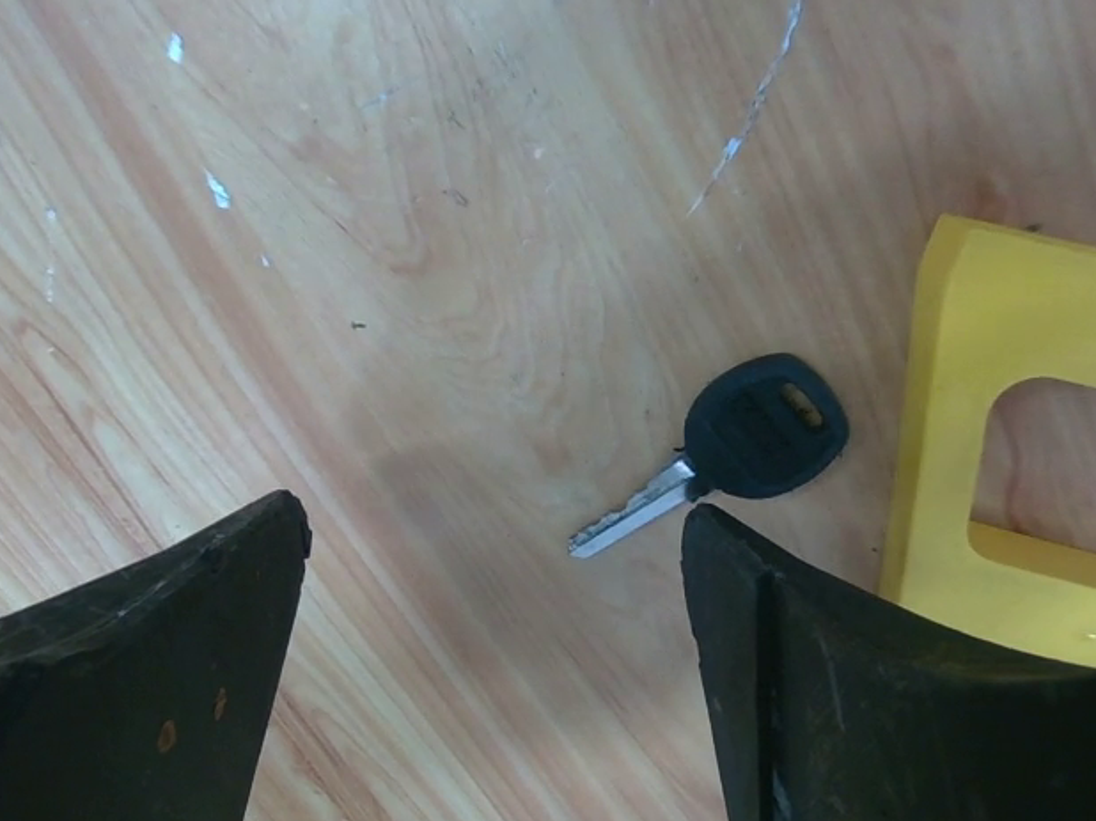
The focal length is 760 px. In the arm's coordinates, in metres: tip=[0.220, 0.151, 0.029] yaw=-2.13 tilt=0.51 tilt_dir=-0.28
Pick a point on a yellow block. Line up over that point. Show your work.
Yellow block: pixel (1089, 461)
Where the gripper would land: (506, 475)
Error right in the image ≈ 0.111 m
Error up in the image ≈ 0.012 m
Image right, in the arm's axes = (cos(yaw), sin(yaw)) = (cos(-2.13), sin(-2.13)) = (-0.531, -0.848)
Image up, in the arm's axes = (-sin(yaw), cos(yaw)) = (0.848, -0.531)
Move = error right × image right + error up × image up = 0.111 × (-0.531, -0.848) + 0.012 × (0.848, -0.531) = (-0.049, -0.101) m
Goal = tip + move = (0.220, 0.151) + (-0.049, -0.101) = (0.171, 0.050) m
Length of the move = √((-0.049)² + (-0.101)²) = 0.112 m
Lined up already (within 0.02 m)? 0.112 ≥ 0.02, so no
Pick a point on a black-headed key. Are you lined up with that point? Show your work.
Black-headed key: pixel (761, 435)
Where the gripper would land: (506, 475)
Error right in the image ≈ 0.051 m
Error up in the image ≈ 0.015 m
Image right, in the arm's axes = (cos(yaw), sin(yaw)) = (cos(-2.13), sin(-2.13)) = (-0.531, -0.848)
Image up, in the arm's axes = (-sin(yaw), cos(yaw)) = (0.848, -0.531)
Move = error right × image right + error up × image up = 0.051 × (-0.531, -0.848) + 0.015 × (0.848, -0.531) = (-0.014, -0.051) m
Goal = tip + move = (0.220, 0.151) + (-0.014, -0.051) = (0.206, 0.100) m
Length of the move = √((-0.014)² + (-0.051)²) = 0.053 m
Lined up (within 0.02 m)? 0.053 ≥ 0.02, so no
